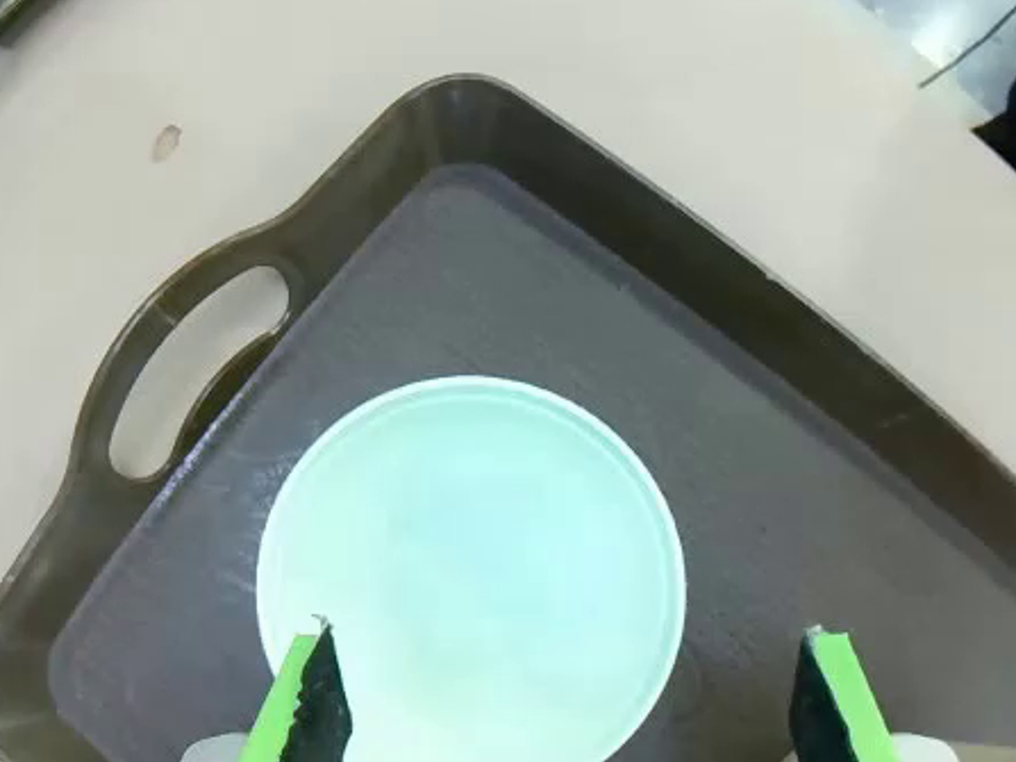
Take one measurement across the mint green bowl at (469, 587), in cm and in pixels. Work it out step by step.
Real span: about 11.3 cm
Opposite edges: (336, 421), (611, 755)
Apparent span = sqrt((611 - 336)^2 + (755 - 421)^2) = 433 px
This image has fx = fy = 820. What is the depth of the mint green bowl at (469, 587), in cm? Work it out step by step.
Distance from the camera = focal length * real span / apparent span = 820 * 11.3 / 433 = 21.4 cm
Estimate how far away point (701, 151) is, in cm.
30.5
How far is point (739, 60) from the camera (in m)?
0.318
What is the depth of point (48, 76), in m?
0.271
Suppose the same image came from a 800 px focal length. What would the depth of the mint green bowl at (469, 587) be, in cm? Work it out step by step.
Distance from the camera = focal length * real span / apparent span = 800 * 11.3 / 433 = 20.9 cm
